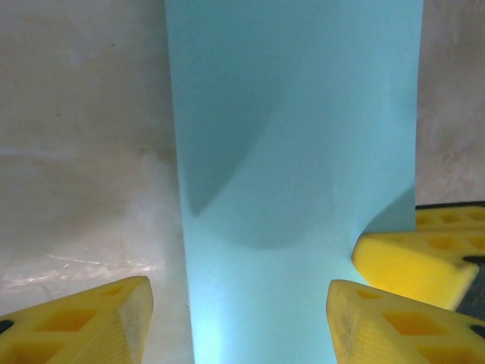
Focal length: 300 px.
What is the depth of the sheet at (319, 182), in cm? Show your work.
Actual size: about 10.8 cm
Opposite edges: (179, 182), (414, 182)
Size in the image = 414 - 179 = 235 px
Distance from the camera = focal length * actual size / size in the image = 300 * 10.8 / 235 = 13.8 cm
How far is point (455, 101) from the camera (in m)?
0.204
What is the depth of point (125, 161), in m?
0.112
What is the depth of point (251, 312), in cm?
14.1
